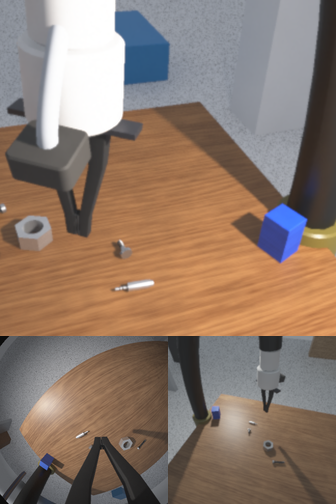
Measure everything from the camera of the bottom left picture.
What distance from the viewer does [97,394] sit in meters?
0.20

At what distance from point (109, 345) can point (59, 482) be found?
2974 mm

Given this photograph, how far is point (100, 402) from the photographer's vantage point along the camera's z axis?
0.672ft

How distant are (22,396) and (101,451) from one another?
156.0 cm

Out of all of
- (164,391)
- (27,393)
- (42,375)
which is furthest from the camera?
(27,393)

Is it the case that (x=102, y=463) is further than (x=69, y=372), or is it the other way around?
(x=102, y=463)

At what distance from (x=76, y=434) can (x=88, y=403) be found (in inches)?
3.90

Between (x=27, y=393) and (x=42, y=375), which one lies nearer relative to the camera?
(x=42, y=375)

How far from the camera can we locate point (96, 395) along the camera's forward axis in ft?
0.67

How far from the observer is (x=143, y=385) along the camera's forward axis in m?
0.17

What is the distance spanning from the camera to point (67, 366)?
86.1 cm

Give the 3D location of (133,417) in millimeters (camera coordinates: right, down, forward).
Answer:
(155, -7, 200)

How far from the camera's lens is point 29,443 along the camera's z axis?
0.884 ft

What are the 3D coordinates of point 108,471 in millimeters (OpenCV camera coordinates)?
(95, 221, 251)

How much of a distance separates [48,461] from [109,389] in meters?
0.32

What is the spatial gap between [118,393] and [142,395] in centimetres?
9.0

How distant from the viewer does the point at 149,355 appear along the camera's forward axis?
0.447 ft

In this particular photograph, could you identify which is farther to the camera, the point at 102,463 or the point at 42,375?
the point at 42,375

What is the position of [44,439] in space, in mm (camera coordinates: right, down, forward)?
(-154, 74, 252)

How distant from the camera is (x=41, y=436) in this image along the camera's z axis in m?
0.25

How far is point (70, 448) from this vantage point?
9.62 inches

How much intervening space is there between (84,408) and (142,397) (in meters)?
0.19

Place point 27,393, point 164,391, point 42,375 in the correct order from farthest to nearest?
point 27,393
point 42,375
point 164,391
